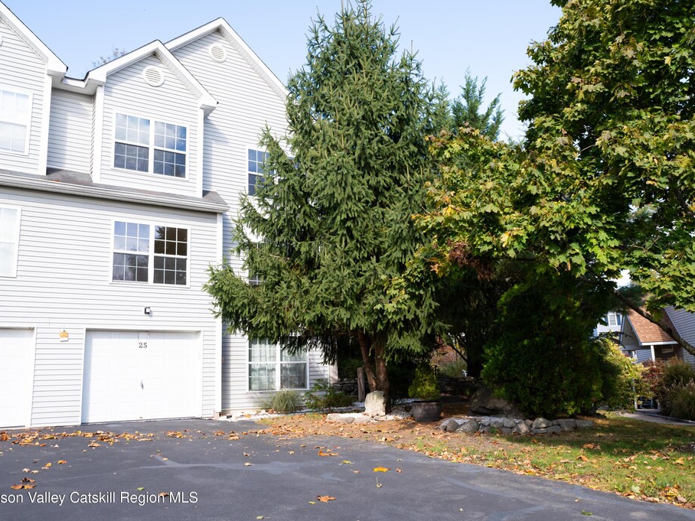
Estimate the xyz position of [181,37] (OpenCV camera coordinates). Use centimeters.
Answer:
(-543, -728, 1856)

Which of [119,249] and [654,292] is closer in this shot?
[654,292]

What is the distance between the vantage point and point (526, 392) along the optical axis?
11867mm

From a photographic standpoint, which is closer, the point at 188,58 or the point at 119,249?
the point at 119,249

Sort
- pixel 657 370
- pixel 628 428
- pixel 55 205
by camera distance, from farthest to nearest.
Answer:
pixel 657 370 > pixel 55 205 > pixel 628 428

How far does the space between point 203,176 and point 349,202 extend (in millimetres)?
6784

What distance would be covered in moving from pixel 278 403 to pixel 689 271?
12.3 m

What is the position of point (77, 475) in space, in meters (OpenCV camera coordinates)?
(-3.68, 2.94, 7.80)

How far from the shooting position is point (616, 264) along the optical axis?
793 centimetres

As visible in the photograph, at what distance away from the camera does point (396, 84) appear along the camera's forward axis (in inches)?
556

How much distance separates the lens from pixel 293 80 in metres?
15.4

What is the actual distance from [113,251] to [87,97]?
194 inches

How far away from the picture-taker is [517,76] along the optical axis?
10564mm

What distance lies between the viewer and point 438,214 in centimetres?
979

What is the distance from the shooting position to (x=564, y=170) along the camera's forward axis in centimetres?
864

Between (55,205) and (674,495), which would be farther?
(55,205)

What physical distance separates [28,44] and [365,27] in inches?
366

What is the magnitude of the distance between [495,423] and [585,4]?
27.0 ft

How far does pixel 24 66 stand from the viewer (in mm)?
15687

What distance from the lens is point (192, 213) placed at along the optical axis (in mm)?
16991

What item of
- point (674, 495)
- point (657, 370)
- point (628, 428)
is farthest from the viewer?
point (657, 370)

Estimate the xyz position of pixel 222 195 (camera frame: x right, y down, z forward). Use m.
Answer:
(-4.00, -2.08, 18.14)

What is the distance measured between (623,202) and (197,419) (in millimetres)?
12320
